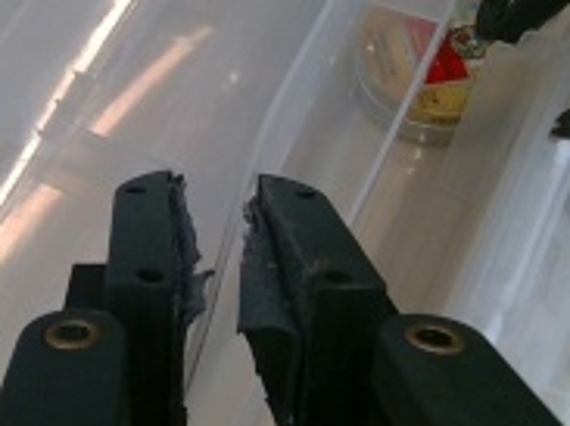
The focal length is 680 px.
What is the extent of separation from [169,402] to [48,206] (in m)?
0.23

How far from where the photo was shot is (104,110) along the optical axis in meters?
0.31

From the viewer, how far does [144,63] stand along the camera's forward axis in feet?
1.06

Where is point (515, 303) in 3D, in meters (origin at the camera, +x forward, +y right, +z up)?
(0.176, 0.054, -0.022)

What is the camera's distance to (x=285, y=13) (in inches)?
13.45

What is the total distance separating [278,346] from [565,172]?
5.17 inches

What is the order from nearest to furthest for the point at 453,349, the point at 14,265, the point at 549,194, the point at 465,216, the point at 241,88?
the point at 453,349, the point at 549,194, the point at 14,265, the point at 465,216, the point at 241,88

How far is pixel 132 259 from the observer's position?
8.4cm

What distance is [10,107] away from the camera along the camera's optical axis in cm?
31.0

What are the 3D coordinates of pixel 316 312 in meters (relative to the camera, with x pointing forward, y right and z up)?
(0.081, 0.003, -0.011)

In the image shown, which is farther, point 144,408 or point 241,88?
point 241,88

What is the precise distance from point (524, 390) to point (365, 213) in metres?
0.23

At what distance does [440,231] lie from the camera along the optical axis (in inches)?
11.54

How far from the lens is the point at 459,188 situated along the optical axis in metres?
0.30

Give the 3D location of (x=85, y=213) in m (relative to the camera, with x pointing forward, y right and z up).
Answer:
(0.289, -0.088, 0.000)

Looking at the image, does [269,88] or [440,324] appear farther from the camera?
[269,88]

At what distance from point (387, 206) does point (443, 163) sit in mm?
32

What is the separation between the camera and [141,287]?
7.9 centimetres

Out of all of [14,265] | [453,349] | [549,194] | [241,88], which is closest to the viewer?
[453,349]

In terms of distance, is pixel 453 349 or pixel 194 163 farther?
pixel 194 163

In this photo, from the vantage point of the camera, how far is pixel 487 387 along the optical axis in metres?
0.07

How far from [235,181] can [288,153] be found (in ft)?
0.09

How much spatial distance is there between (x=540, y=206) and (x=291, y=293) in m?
0.12
